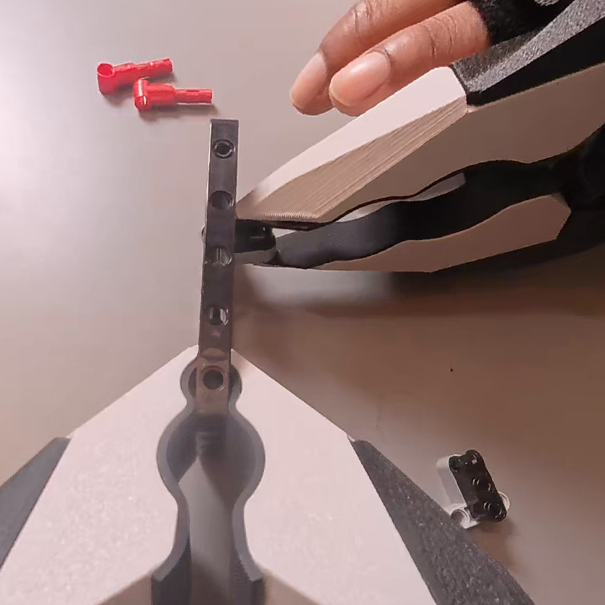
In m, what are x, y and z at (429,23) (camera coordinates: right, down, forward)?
(0.029, -0.067, 0.148)

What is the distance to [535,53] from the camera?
13.0 cm

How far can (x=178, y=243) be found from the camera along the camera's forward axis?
0.186 m

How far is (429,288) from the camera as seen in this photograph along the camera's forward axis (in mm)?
208

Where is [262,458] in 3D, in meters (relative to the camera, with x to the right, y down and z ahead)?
(-0.008, 0.031, 0.088)

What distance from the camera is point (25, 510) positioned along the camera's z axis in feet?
0.220

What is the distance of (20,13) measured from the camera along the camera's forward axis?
21.2 centimetres

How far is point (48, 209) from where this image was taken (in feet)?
0.580

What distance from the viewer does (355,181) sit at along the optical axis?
14.5 cm

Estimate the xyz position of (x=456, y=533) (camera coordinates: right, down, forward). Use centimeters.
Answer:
(2.4, 3.8, 7.7)

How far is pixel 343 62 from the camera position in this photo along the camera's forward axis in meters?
0.162

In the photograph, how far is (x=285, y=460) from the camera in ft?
0.290
